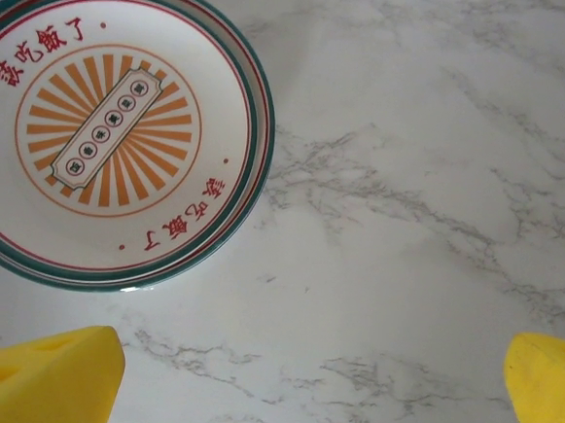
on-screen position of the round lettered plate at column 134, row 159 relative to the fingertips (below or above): above
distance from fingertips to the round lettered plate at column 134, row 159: 197 millimeters
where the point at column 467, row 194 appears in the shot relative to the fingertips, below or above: above
